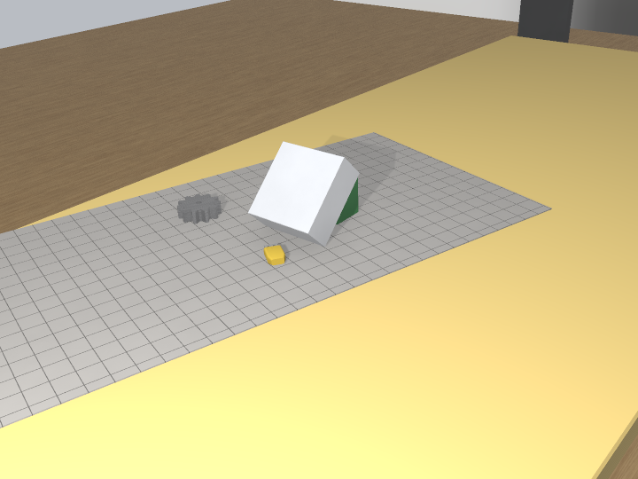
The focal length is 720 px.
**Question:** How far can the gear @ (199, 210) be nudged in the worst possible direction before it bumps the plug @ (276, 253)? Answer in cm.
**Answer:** 9.8

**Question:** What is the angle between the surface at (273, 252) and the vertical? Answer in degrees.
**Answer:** 88

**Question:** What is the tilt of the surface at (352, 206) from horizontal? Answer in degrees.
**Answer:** 90

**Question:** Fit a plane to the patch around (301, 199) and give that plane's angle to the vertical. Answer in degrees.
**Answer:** 45

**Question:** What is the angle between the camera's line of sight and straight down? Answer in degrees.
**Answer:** 62

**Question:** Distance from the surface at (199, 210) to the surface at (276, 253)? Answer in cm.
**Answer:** 13.2

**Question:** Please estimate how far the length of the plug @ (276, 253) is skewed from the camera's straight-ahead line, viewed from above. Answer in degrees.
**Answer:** 15

